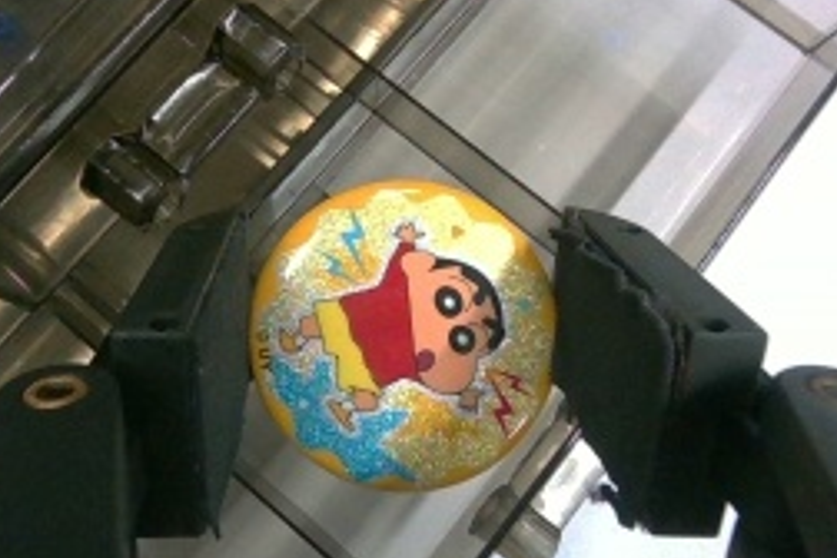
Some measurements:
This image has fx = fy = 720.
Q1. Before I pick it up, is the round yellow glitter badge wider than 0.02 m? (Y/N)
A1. Y

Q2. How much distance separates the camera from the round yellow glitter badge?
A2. The round yellow glitter badge sits about 0.089 m away.

